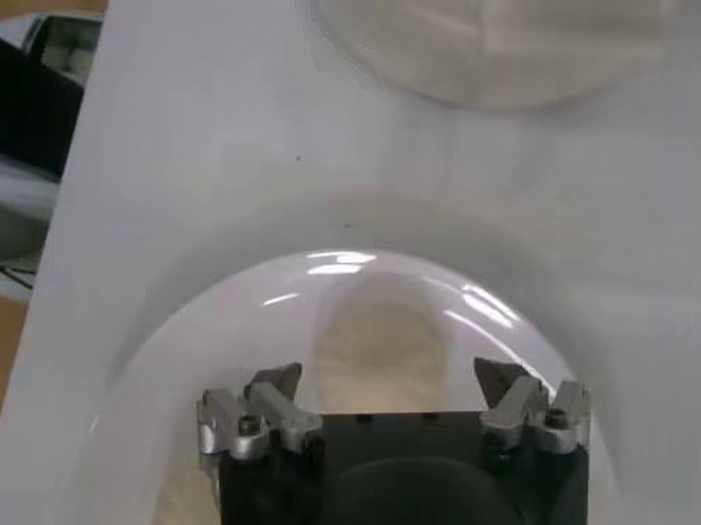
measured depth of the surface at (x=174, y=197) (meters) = 0.33
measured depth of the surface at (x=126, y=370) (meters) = 0.28
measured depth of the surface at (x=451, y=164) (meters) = 0.33
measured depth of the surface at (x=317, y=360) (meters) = 0.30
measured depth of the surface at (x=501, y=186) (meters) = 0.33
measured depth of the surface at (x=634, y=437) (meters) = 0.29
